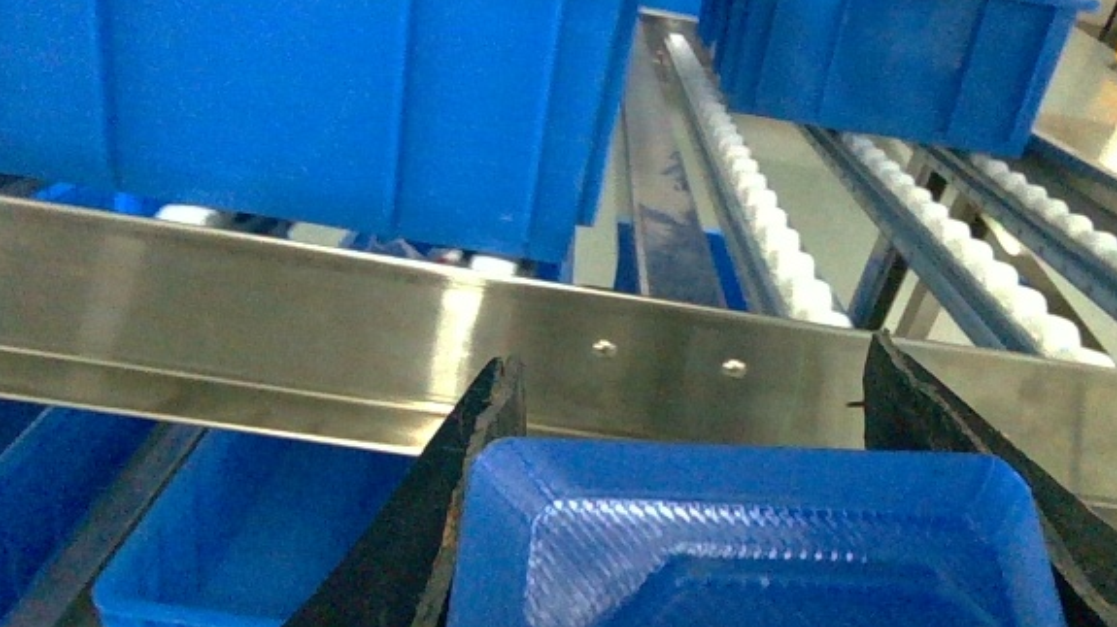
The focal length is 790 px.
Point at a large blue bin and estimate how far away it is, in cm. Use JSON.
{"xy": [601, 548], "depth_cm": 6.0}
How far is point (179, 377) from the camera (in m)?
0.339
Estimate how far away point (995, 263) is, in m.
0.527
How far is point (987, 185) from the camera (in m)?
0.787
